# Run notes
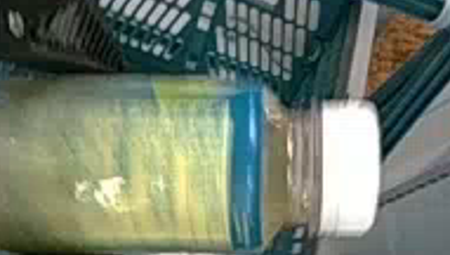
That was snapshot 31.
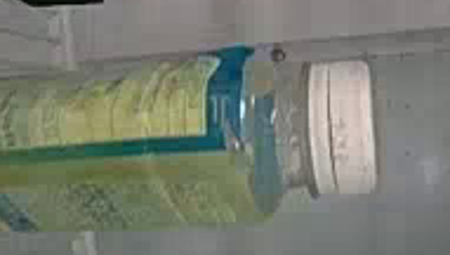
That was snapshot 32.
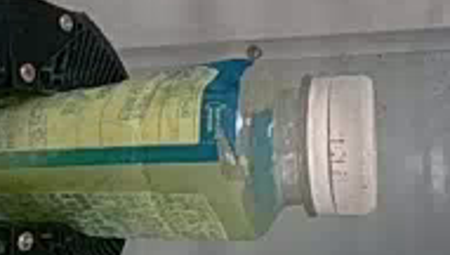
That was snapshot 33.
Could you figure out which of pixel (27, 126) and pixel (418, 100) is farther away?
Pixel (418, 100).
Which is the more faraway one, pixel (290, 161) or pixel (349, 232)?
Pixel (349, 232).
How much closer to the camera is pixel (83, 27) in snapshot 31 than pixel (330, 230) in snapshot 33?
137 mm.
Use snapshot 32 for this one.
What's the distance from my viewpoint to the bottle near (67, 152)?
Roughly 150 mm.
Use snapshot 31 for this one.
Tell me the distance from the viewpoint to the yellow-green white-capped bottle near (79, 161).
Roughly 148 mm.
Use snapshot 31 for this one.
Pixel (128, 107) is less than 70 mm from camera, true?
No.
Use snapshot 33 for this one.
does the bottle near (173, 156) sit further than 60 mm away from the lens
Yes.
